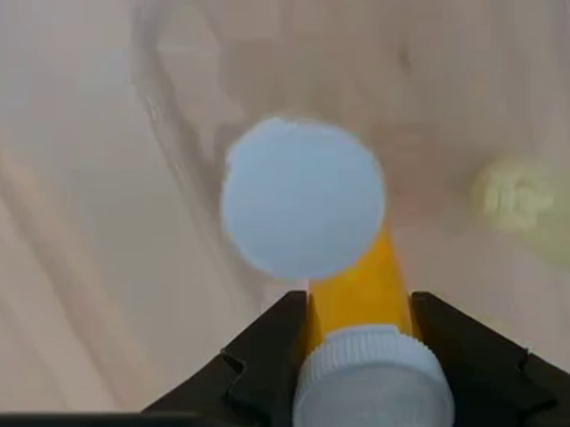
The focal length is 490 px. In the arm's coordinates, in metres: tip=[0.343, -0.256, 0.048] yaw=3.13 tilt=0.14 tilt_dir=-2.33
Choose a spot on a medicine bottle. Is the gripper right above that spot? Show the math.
Medicine bottle: at (373, 399)
Going straight down, the gripper lands at: (365, 307)
Offset right in the picture ≈ -0.005 m
Offset up in the picture ≈ 0.000 m
Picture right, in the arm's axes = (cos(yaw), sin(yaw)) = (cos(3.13), sin(3.13)) = (-1.000, 0.012)
Picture up, in the arm's axes = (-sin(yaw), cos(yaw)) = (-0.012, -1.000)
Move = offset right × picture right + offset up × picture up = -0.005 × (-1.000, 0.012) + 0.000 × (-0.012, -1.000) = (0.005, 0.000) m
Goal = tip + move = (0.343, -0.256) + (0.005, 0.000) = (0.348, -0.256) m
Length of the move = √(0.005² + 0.000²) = 0.005 m
Lined up (within 0.02 m)? 0.005 < 0.02, so yes
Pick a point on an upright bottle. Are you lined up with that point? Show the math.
Upright bottle: at (302, 198)
Going straight down, the gripper lands at: (365, 307)
Offset right in the picture ≈ -0.015 m
Offset up in the picture ≈ 0.030 m
Picture right, in the arm's axes = (cos(yaw), sin(yaw)) = (cos(3.13), sin(3.13)) = (-1.000, 0.012)
Picture up, in the arm's axes = (-sin(yaw), cos(yaw)) = (-0.012, -1.000)
Move = offset right × picture right + offset up × picture up = -0.015 × (-1.000, 0.012) + 0.030 × (-0.012, -1.000) = (0.015, -0.030) m
Goal = tip + move = (0.343, -0.256) + (0.015, -0.030) = (0.358, -0.286) m
Length of the move = √(0.015² + (-0.030)²) = 0.034 m
Lined up (within 0.02 m)? 0.034 ≥ 0.02, so no
